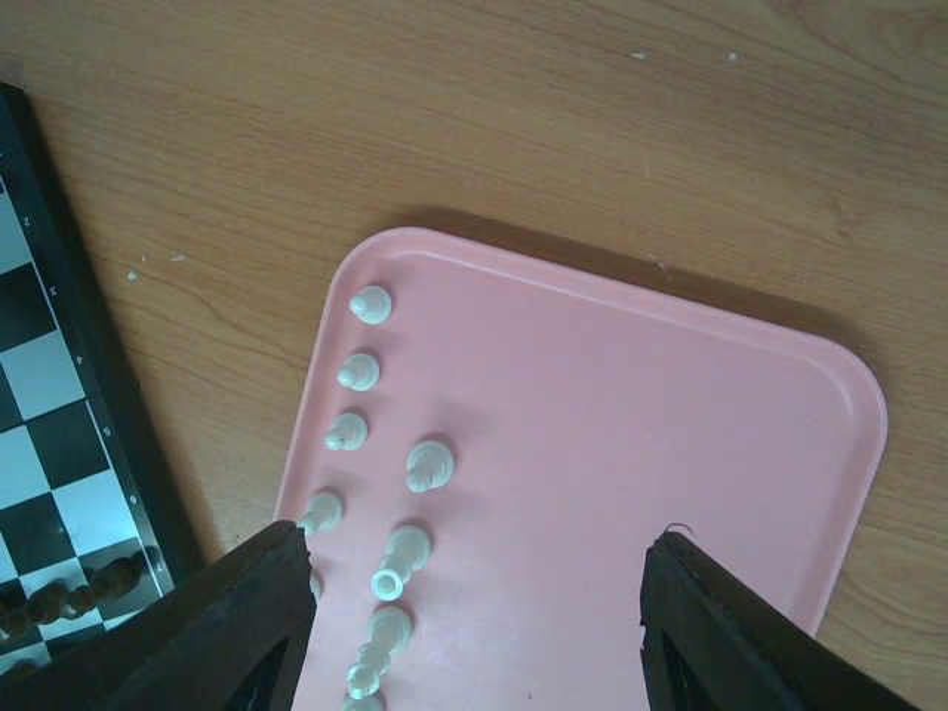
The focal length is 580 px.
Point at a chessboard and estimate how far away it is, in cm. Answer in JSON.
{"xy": [86, 495], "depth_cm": 25.3}
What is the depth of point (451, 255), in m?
0.237
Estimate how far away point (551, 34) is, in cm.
23.1
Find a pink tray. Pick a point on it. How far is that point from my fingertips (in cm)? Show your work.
Where the fingertips would meet: at (481, 560), depth ≈ 9.5 cm
Pink tray: at (608, 411), depth ≈ 23.6 cm
Forward = object depth - fingertip depth = 23.6 - 9.5 = 14.1 cm
Right of the fingertips ≈ 5.3 cm
Down from the fingertips ≈ -1.1 cm
Total distance = √(forward² + right² + down²) = √(14.1² + 5.3² + (-1.1)²) = 15.1 cm
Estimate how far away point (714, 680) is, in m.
0.067
